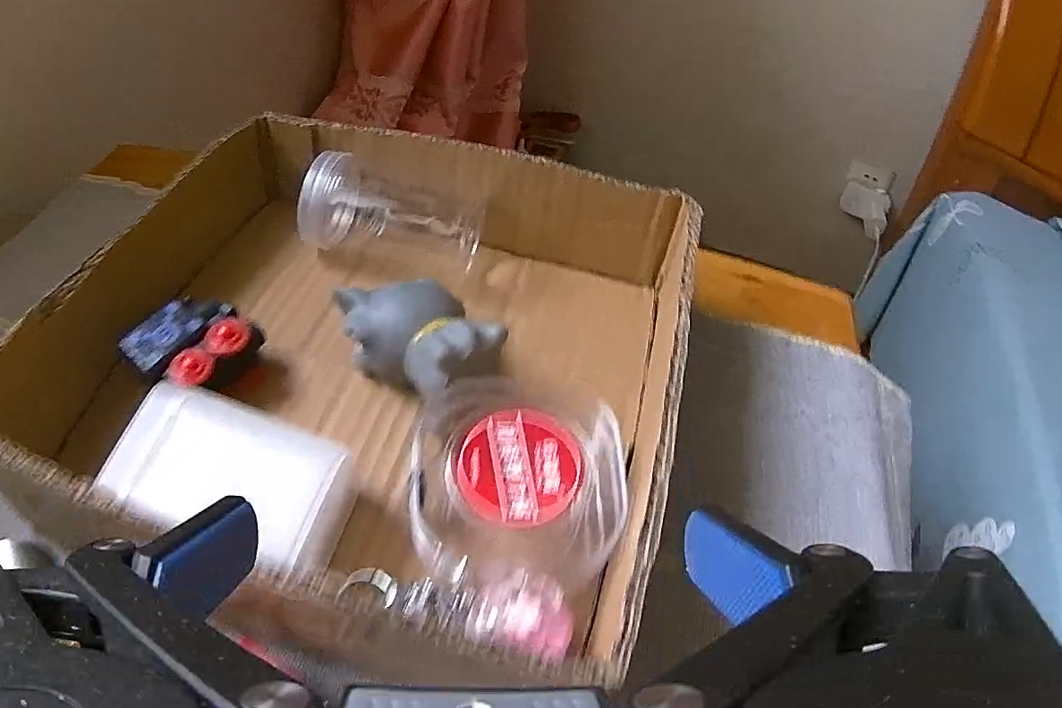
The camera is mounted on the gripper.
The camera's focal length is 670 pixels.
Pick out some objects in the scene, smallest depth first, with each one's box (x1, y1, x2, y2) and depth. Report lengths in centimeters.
- black toy with red wheels: [119, 297, 265, 389], 26.5 cm
- gray cat figurine: [335, 279, 507, 398], 26.7 cm
- gray tablecloth: [627, 315, 912, 688], 30.8 cm
- clear plastic jar: [297, 151, 484, 273], 32.9 cm
- white power plug: [840, 179, 892, 241], 99.2 cm

